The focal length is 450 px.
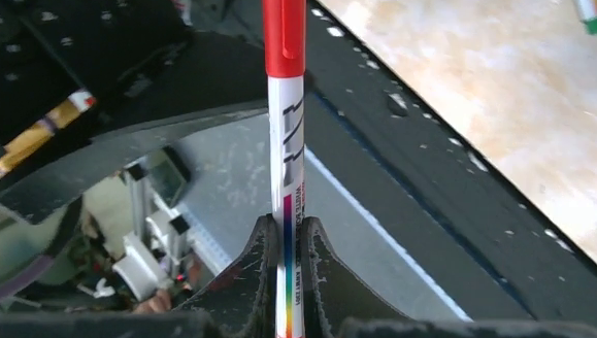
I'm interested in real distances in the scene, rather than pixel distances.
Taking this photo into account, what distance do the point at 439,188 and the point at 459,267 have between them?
0.067 m

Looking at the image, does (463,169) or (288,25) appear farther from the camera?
(463,169)

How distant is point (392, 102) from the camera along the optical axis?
29.5cm

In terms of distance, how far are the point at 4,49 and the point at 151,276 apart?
78.9cm

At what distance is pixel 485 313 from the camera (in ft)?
1.086

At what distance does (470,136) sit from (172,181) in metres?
0.475

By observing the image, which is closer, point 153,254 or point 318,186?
point 318,186

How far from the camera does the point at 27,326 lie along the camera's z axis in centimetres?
3.4

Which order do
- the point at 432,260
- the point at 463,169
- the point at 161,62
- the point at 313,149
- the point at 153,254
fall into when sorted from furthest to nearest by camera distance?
the point at 153,254 → the point at 313,149 → the point at 432,260 → the point at 463,169 → the point at 161,62

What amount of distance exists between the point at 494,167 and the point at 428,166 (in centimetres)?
4.6

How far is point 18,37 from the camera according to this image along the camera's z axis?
15.4 cm

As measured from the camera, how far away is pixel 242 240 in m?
0.599

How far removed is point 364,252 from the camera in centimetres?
40.9

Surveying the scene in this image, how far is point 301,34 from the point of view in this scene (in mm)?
114

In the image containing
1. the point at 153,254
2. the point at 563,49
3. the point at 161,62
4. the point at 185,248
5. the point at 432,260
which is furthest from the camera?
the point at 153,254

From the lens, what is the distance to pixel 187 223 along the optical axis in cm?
72.9

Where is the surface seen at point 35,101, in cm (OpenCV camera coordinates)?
(-9.9, -2.5, 16.7)

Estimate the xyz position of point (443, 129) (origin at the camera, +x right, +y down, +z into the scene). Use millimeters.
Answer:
(91, -25, 277)

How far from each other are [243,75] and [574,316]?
0.263 meters

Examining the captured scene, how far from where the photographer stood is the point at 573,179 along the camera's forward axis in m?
0.233

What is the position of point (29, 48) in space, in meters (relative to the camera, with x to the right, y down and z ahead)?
(-0.096, -0.043, 0.159)

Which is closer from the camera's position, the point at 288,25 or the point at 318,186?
the point at 288,25
